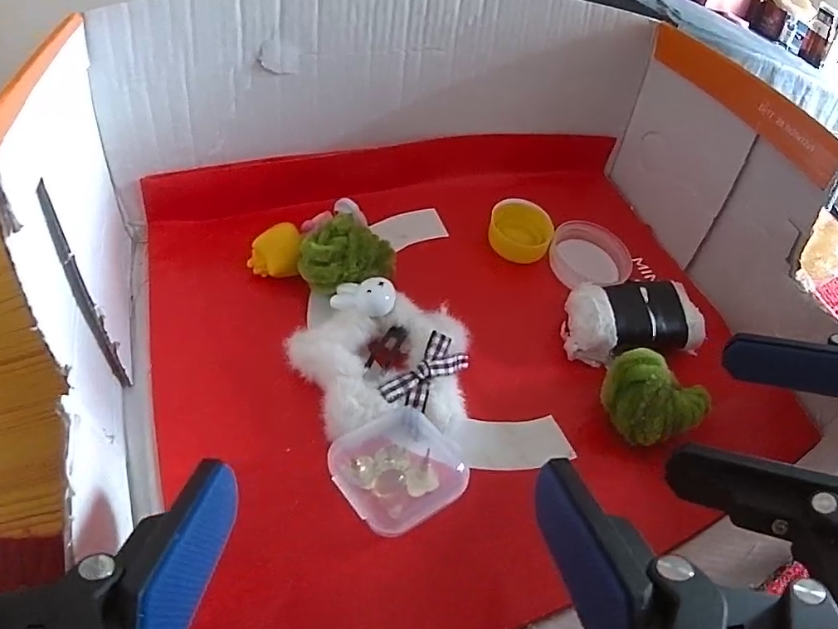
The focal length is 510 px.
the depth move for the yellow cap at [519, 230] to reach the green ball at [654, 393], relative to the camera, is closer
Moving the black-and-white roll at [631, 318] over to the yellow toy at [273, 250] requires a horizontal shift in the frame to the left.
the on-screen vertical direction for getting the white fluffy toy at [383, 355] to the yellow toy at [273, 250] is up
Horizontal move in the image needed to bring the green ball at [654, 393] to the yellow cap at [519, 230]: left.
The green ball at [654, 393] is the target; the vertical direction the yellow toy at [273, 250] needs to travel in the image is down.
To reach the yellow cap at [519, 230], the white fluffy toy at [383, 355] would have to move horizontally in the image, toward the right.
